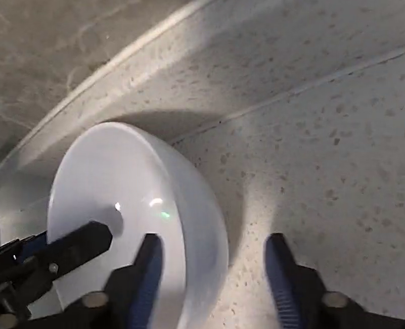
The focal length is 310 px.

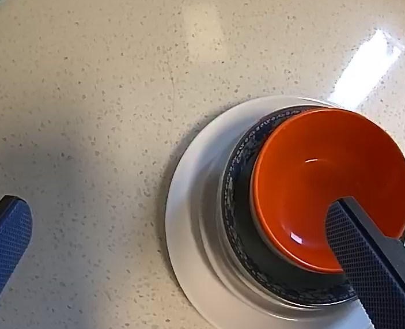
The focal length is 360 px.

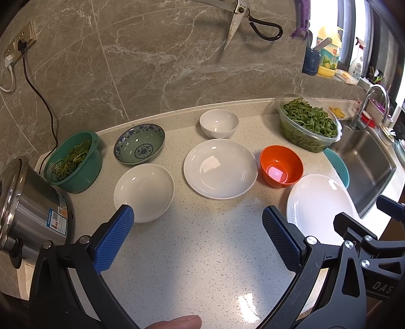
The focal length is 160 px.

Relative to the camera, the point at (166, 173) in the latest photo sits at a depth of 0.364 m.
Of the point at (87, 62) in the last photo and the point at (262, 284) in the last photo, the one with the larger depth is the point at (87, 62) in the last photo.
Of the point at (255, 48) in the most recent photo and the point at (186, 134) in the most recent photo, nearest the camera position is the point at (255, 48) in the most recent photo.
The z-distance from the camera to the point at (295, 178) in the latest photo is 0.304 m.
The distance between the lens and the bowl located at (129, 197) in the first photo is 0.171 m.
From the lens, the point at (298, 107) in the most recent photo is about 0.415 m away.
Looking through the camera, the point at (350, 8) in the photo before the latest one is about 0.332 m away.
